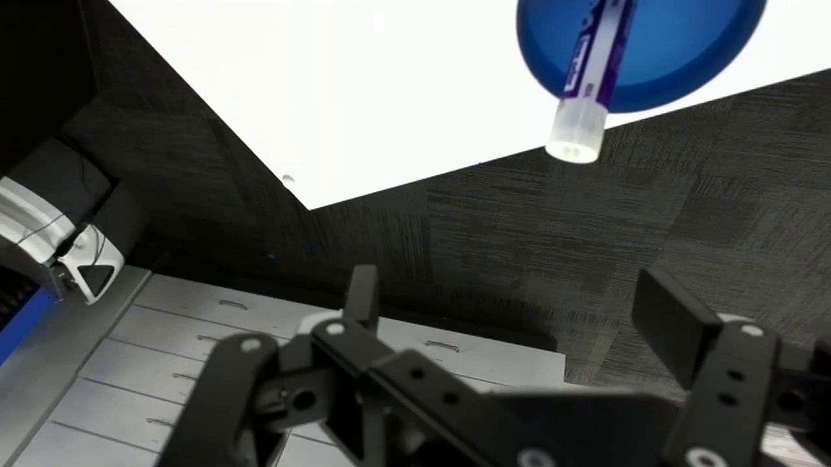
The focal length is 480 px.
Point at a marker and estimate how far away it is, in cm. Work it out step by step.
Location: (595, 71)
Edge pixels: (568, 73), (613, 84)
Size in pixels = √((613 − 568)² + (84 − 73)²) = 46 px
True size ≈ 1.6 cm
Depth = focal length × true size / size in pixels = 480 × 1.6 / 46 = 16.7 cm
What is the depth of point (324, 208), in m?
1.488
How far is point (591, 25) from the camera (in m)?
0.174
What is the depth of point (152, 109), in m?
1.323
